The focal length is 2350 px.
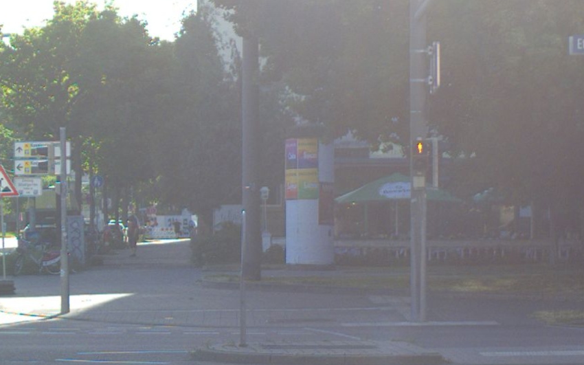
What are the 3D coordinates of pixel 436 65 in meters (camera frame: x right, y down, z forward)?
(2.50, -2.00, 40.81)

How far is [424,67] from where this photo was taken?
45.4m

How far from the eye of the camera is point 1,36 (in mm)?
77615

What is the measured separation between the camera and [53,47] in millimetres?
76501

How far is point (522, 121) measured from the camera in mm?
48864

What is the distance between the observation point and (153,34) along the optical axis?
75.8m

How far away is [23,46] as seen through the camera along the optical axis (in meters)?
76.4

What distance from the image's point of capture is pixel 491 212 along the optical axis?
7753cm

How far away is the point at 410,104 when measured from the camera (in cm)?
4572

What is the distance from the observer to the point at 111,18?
249ft
